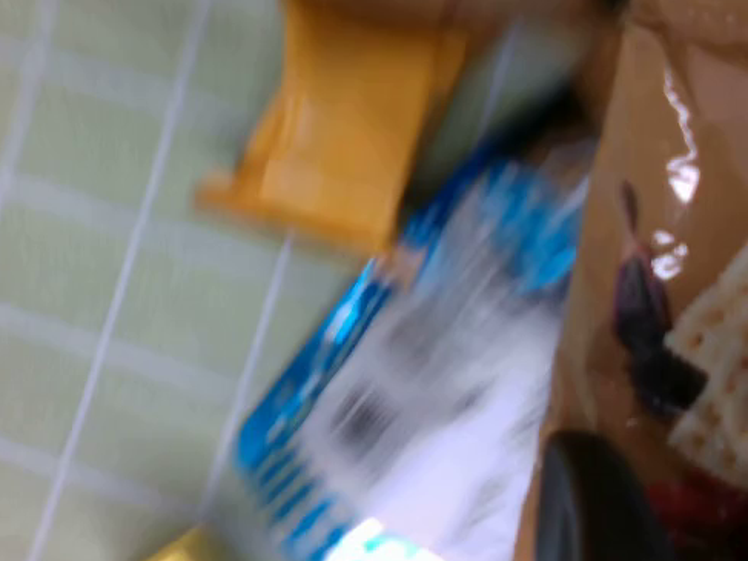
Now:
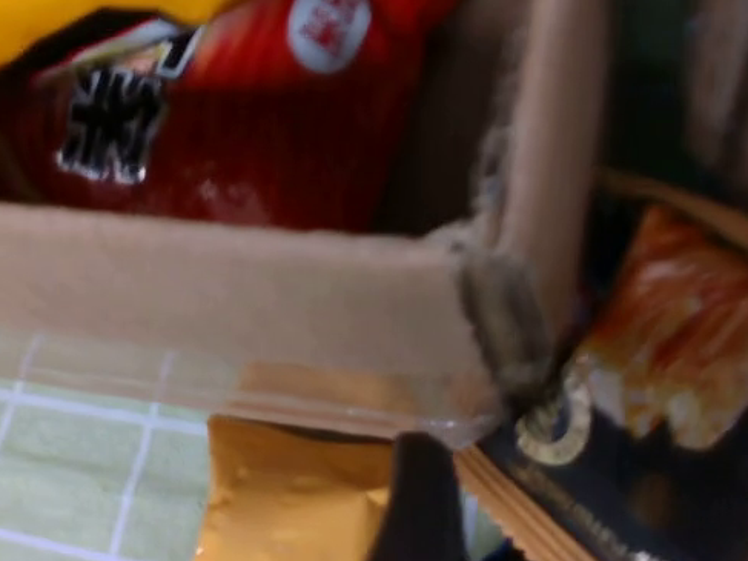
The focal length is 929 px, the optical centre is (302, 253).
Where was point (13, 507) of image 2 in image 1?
[70, 45]
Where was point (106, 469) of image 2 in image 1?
[165, 18]
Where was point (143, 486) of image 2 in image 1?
[201, 37]
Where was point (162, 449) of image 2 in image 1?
[219, 6]
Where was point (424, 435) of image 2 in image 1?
on the gripper
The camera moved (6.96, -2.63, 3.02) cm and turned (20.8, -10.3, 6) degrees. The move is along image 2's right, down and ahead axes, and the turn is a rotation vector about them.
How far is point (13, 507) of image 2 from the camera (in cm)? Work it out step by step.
In image 1: (70, 45)
Lens distortion: small
Without the rotation = (70, 45) rotated by (-20.8, 10.3, -6) degrees = (242, 404)
Disparity in x = 242 - 13 = 229 px
Pixels from centre = 242 - 302 = -60 px
Depth = (focal length · move right - pixels from centre · move ahead) / disparity = (929 · 6.96 - (-60) · 3.02) / 229 = (6465.84 - (-181.2)) / 229 = 6647.04 / 229 = 29.0 cm
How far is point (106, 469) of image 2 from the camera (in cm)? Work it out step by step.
In image 1: (165, 18)
Lens distortion: small
Without the rotation = (165, 18) rotated by (-20.8, 10.3, -6) degrees = (330, 368)
Disparity in x = 330 - 106 = 224 px
Pixels from centre = 330 - 302 = 28 px
Depth = (focal length · move right - pixels from centre · move ahead) / disparity = (929 · 6.96 - 28 · 3.02) / 224 = (6465.84 - 84.56) / 224 = 6381.28 / 224 = 28.5 cm
